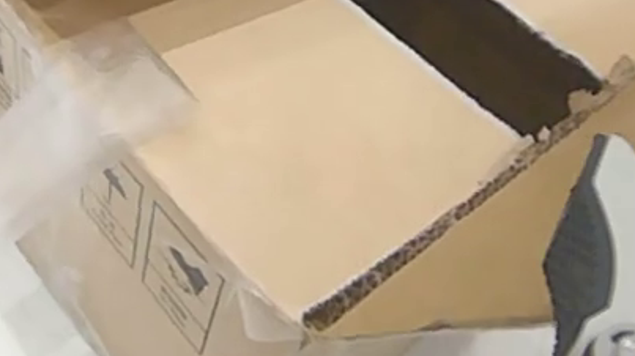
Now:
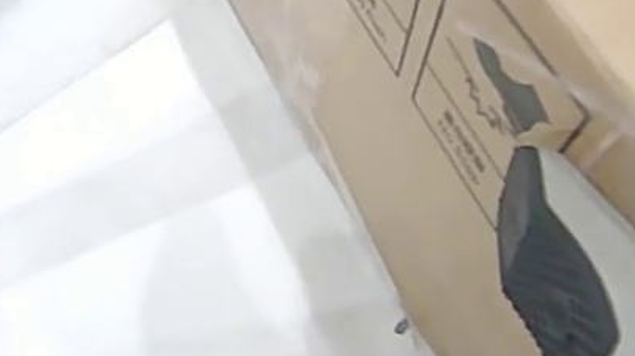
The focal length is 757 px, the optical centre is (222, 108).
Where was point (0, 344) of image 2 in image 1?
out of view
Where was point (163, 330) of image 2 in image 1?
out of view
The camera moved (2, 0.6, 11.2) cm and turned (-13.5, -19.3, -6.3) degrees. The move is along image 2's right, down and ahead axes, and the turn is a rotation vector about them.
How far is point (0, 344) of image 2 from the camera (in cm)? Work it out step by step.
Same point in image 1: out of view, so can't triangulate
Depth ≈ 24.2 cm
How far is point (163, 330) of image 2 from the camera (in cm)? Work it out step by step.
Same point in image 1: out of view, so can't triangulate
Depth ≈ 24.2 cm
